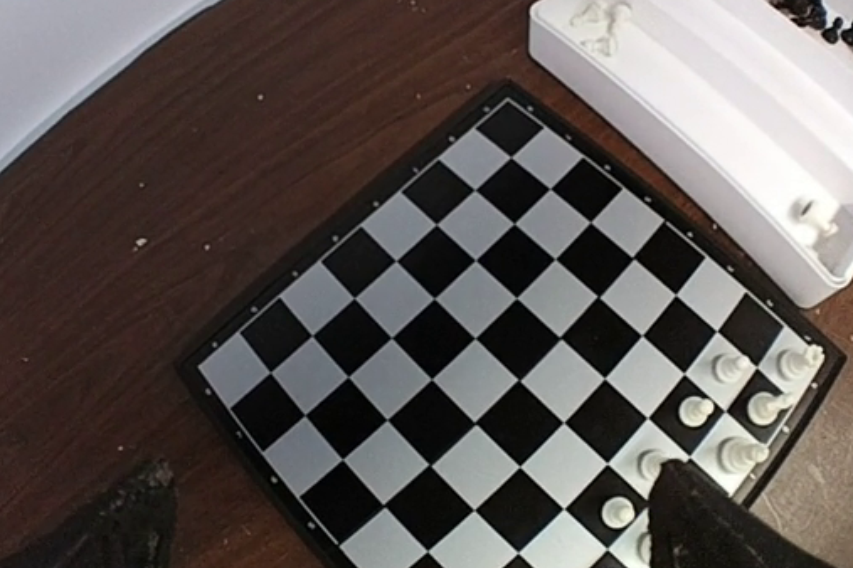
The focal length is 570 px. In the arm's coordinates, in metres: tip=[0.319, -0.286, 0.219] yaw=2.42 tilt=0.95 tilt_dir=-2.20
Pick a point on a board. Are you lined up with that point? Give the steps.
Board: pixel (455, 373)
Going straight down, the gripper lands at: (461, 499)
Error right in the image ≈ -0.001 m
Error up in the image ≈ 0.065 m
Image right, in the arm's axes = (cos(yaw), sin(yaw)) = (cos(2.42), sin(2.42)) = (-0.751, 0.661)
Image up, in the arm's axes = (-sin(yaw), cos(yaw)) = (-0.661, -0.751)
Move = error right * image right + error up * image up = -0.001 * (-0.751, 0.661) + 0.065 * (-0.661, -0.751) = (-0.042, -0.049) m
Goal = tip + move = (0.319, -0.286) + (-0.042, -0.049) = (0.277, -0.335) m
Distance to move = sqrt((-0.042)^2 + (-0.049)^2) = 0.065 m
Lined up (within 0.02 m)? 0.065 >= 0.02, so no
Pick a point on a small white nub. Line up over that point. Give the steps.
Small white nub: pixel (694, 409)
Going straight down, the gripper lands at: (461, 499)
Error right in the image ≈ 0.119 m
Error up in the image ≈ 0.034 m
Image right, in the arm's axes = (cos(yaw), sin(yaw)) = (cos(2.42), sin(2.42)) = (-0.751, 0.661)
Image up, in the arm's axes = (-sin(yaw), cos(yaw)) = (-0.661, -0.751)
Move = error right * image right + error up * image up = 0.119 * (-0.751, 0.661) + 0.034 * (-0.661, -0.751) = (-0.112, 0.053) m
Goal = tip + move = (0.319, -0.286) + (-0.112, 0.053) = (0.207, -0.233) m
Distance to move = sqrt((-0.112)^2 + 0.053^2) = 0.124 m
Lined up before the move (within 0.02 m)? 0.124 >= 0.02, so no
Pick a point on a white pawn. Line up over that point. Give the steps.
White pawn: pixel (739, 454)
Going straight down, the gripper lands at: (461, 499)
Error right in the image ≈ 0.141 m
Error up in the image ≈ 0.007 m
Image right, in the arm's axes = (cos(yaw), sin(yaw)) = (cos(2.42), sin(2.42)) = (-0.751, 0.661)
Image up, in the arm's axes = (-sin(yaw), cos(yaw)) = (-0.661, -0.751)
Move = error right * image right + error up * image up = 0.141 * (-0.751, 0.661) + 0.007 * (-0.661, -0.751) = (-0.111, 0.088) m
Goal = tip + move = (0.319, -0.286) + (-0.111, 0.088) = (0.208, -0.198) m
Distance to move = sqrt((-0.111)^2 + 0.088^2) = 0.142 m
Lined up before the move (within 0.02 m)? 0.142 >= 0.02, so no
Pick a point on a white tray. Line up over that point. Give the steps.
White tray: pixel (761, 115)
Going straight down, the gripper lands at: (461, 499)
Error right in the image ≈ 0.218 m
Error up in the image ≈ 0.221 m
Image right, in the arm's axes = (cos(yaw), sin(yaw)) = (cos(2.42), sin(2.42)) = (-0.751, 0.661)
Image up, in the arm's axes = (-sin(yaw), cos(yaw)) = (-0.661, -0.751)
Move = error right * image right + error up * image up = 0.218 * (-0.751, 0.661) + 0.221 * (-0.661, -0.751) = (-0.310, -0.022) m
Goal = tip + move = (0.319, -0.286) + (-0.310, -0.022) = (0.009, -0.308) m
Distance to move = sqrt((-0.310)^2 + (-0.022)^2) = 0.311 m
Lined up before the move (within 0.02 m)? 0.311 >= 0.02, so no
